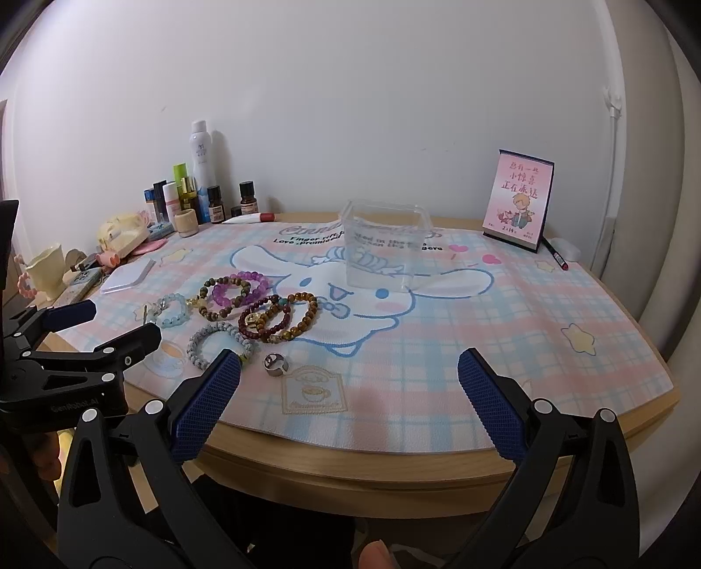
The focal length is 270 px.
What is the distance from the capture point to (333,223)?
0.469 m

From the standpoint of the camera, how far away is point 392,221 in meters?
0.511

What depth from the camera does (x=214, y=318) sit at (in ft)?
0.819

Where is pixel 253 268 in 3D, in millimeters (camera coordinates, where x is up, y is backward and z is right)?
(12, -349, -130)

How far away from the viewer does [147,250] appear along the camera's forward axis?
42.2 centimetres

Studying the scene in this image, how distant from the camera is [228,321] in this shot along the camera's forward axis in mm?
254

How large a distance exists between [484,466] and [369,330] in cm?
15.4

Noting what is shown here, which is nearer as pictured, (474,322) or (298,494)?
(298,494)

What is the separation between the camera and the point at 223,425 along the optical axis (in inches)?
5.95

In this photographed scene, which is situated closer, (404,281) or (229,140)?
(404,281)

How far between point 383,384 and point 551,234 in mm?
574

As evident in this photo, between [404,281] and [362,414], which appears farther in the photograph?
[404,281]

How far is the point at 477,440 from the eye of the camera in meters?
0.137

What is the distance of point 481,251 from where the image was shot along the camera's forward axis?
14.47 inches

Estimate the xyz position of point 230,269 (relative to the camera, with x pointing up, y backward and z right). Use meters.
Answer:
(0.010, -0.344, -0.162)

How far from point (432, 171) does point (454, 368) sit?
43.4 cm

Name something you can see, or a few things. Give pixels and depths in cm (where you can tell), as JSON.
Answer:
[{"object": "pink card stand", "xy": [518, 205], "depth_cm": 36.9}, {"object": "clear plastic box", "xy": [382, 245]}, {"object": "pen", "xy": [554, 254], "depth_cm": 35.6}]

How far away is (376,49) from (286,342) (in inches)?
21.71
